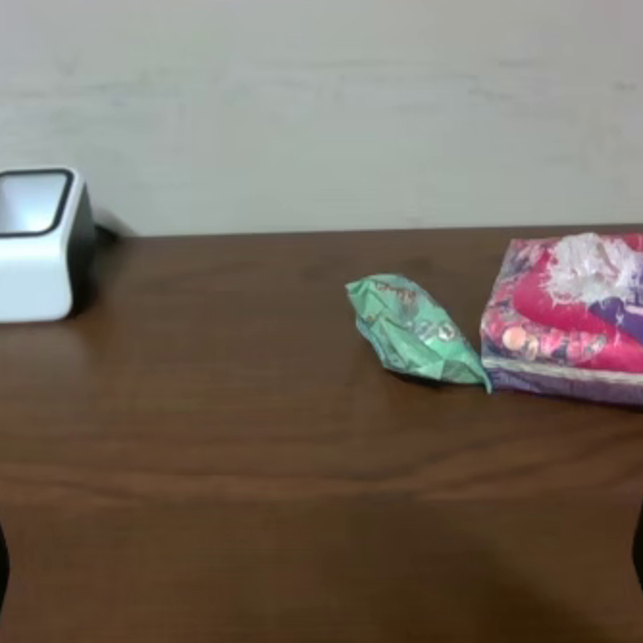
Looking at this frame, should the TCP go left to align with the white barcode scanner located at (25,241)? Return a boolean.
True

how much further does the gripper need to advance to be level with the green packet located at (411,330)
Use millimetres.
Approximately 287 mm.

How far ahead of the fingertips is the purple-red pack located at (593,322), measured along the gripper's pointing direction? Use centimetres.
Approximately 25.7 cm.

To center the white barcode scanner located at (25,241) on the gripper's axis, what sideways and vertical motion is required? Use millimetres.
Left by 208 mm, down by 61 mm.

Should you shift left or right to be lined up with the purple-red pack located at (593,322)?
Right.

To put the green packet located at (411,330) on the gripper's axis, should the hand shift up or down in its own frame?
Down.

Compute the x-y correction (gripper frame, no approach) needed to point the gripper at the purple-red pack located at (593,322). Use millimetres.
Right by 163 mm, down by 76 mm.

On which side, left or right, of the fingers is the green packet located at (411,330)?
Right.

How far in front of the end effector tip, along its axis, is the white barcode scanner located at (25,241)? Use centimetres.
Approximately 36.5 cm.

